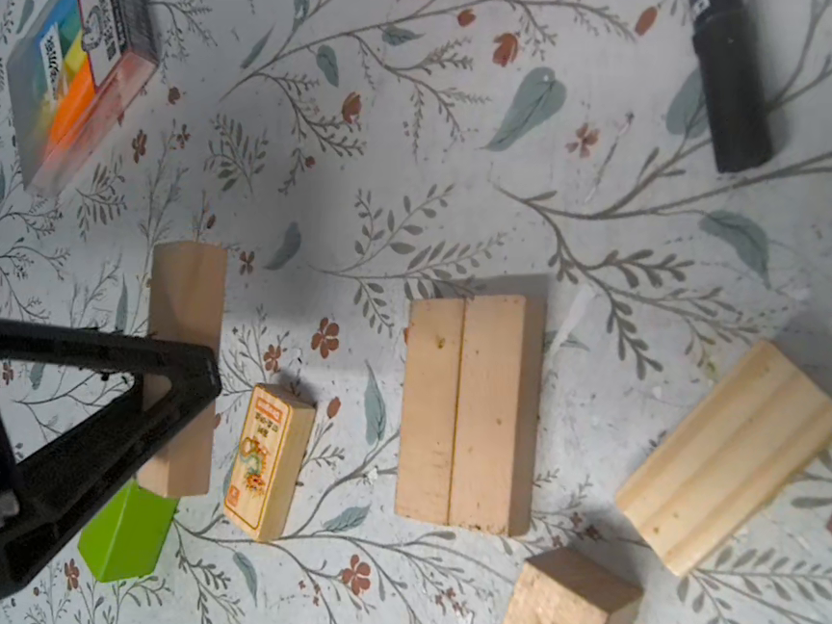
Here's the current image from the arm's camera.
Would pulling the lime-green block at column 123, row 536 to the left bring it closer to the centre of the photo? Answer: no
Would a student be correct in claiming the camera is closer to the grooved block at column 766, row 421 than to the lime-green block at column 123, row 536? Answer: yes
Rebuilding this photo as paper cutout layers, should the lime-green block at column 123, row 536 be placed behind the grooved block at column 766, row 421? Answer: yes
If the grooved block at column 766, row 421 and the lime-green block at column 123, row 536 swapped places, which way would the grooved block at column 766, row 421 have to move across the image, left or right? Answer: left
